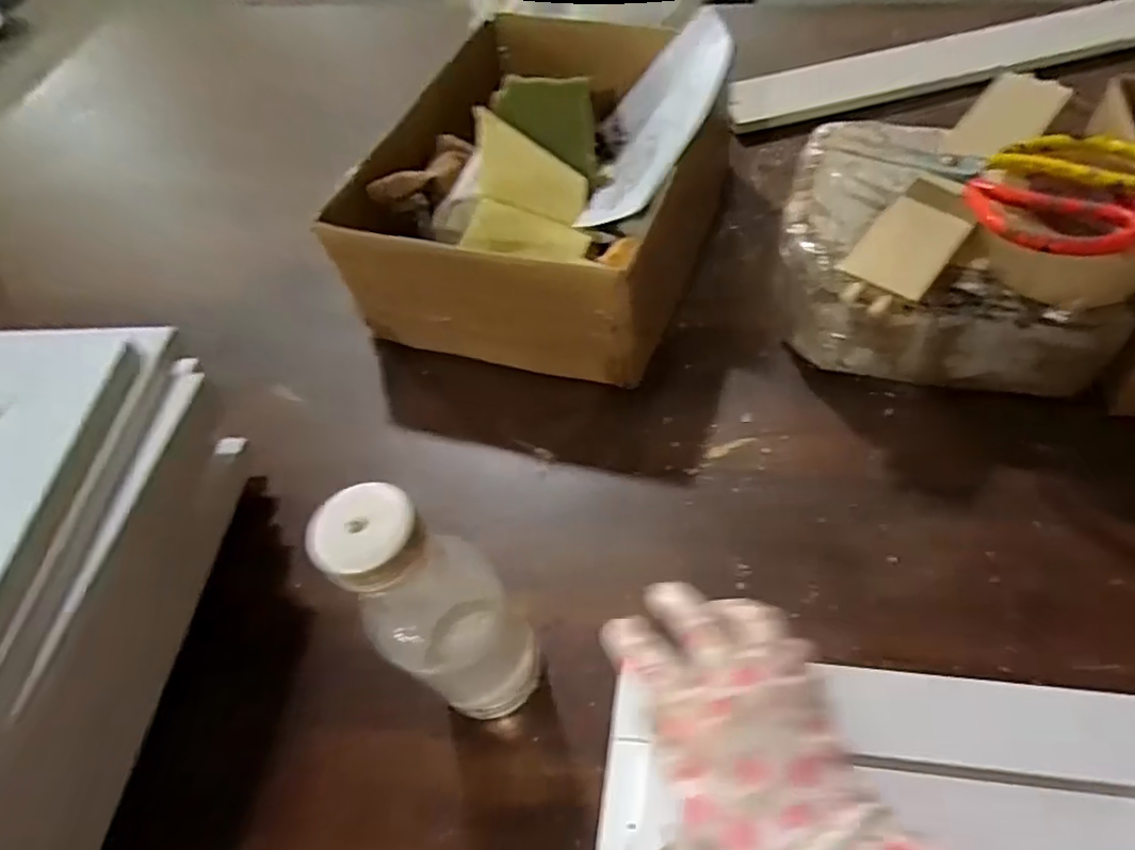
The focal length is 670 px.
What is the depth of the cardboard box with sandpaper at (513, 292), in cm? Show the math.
Endpoints: (319, 213), (720, 210)
Real span ≈ 34.4 cm
Span in the image = sqrt((720 - 319)^2 + (213 - 210)^2) = 401 px
Distance = focal length * real span / span in the image = 670 * 34.4 / 401 = 57.5 cm
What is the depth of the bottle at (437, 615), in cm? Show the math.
Endpoints: (347, 487), (513, 713)
Real span ≈ 14.0 cm
Span in the image = sqrt((513 - 347)^2 + (713 - 487)^2) = 280 px
Distance = focal length * real span / span in the image = 670 * 14.0 / 280 = 33.5 cm
